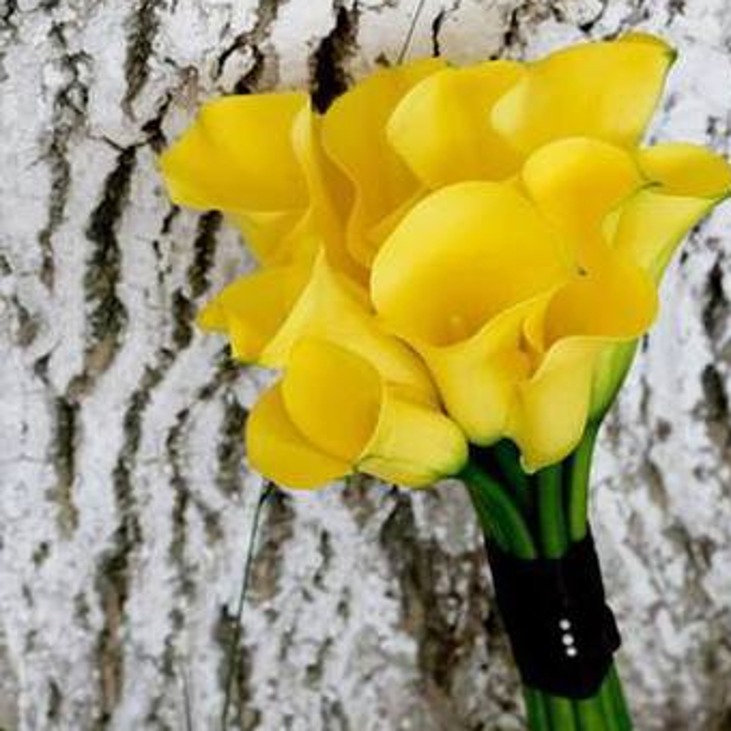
(1) How long is the black ribbon wrap, as best you can tell?
Solution: 2.6 in
(2) Determine the physical width of the black ribbon wrap.
Solution: 1.5 in
(3) Looking at this photo, what's the depth of the black ribbon wrap?
Solution: 38.8 in
